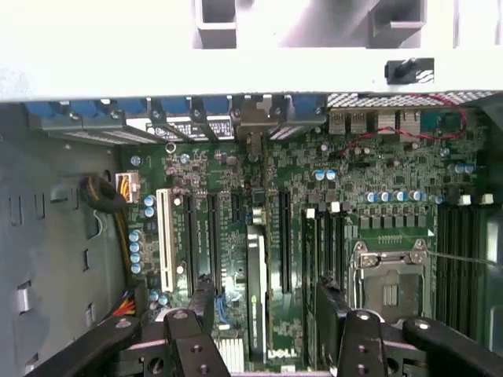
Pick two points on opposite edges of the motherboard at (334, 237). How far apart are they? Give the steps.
Real size ≈ 27.8 cm
Edge pixels: (131, 256), (446, 228)
Size in pixels = √((446 - 131)² + (256 - 228)²) = 316 px
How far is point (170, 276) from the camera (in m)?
0.258
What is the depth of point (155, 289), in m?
0.268
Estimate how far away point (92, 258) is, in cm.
21.8
